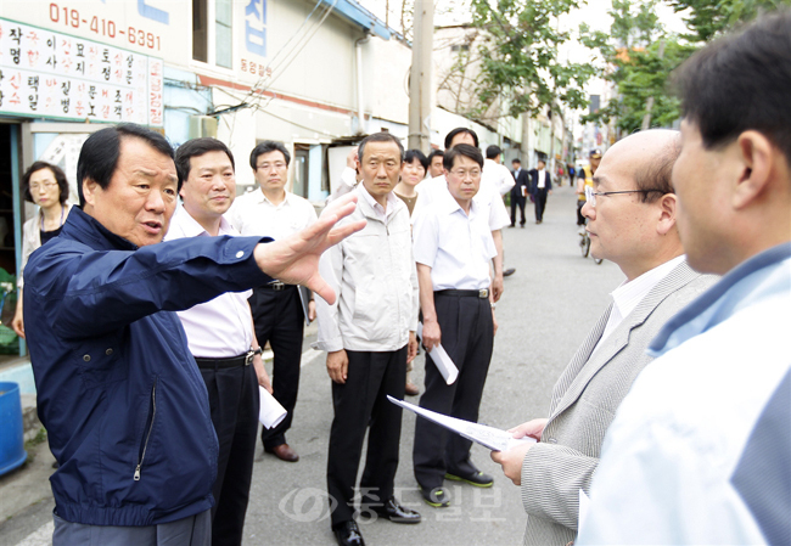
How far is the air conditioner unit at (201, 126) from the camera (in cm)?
685.2
